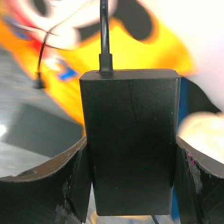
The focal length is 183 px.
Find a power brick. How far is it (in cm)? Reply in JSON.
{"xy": [129, 117], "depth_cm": 10.7}
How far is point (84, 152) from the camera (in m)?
0.107
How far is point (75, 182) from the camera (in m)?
0.086
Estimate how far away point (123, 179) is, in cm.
12.3
